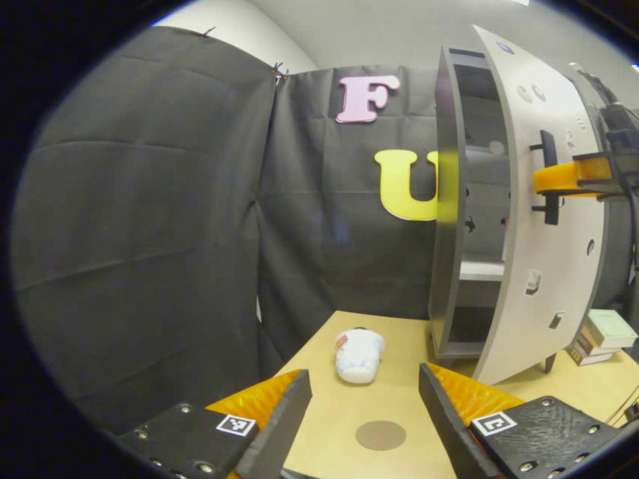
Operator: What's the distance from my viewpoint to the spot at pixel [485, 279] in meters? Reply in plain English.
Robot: In camera coordinates, the spot at pixel [485, 279] has a depth of 0.405 metres.
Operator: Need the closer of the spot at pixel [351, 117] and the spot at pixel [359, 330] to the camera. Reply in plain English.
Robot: Between the spot at pixel [351, 117] and the spot at pixel [359, 330], the one closer to the camera is the spot at pixel [359, 330].
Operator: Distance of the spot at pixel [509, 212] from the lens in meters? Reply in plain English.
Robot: In camera coordinates, the spot at pixel [509, 212] has a depth of 0.596 metres.
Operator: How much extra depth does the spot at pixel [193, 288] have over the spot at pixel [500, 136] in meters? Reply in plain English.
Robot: Seen from the camera, the spot at pixel [193, 288] lies further off than the spot at pixel [500, 136] by about 0.237 metres.
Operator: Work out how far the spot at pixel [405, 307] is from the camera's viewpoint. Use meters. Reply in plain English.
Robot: From where the picture was taken, the spot at pixel [405, 307] is about 0.918 metres away.
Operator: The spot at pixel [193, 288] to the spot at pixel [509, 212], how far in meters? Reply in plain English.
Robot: A straight line from the spot at pixel [193, 288] to the spot at pixel [509, 212] would be 1.158 metres long.
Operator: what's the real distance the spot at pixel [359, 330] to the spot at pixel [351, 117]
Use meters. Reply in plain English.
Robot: A string stretched from the spot at pixel [359, 330] to the spot at pixel [351, 117] would measure 1.001 metres.
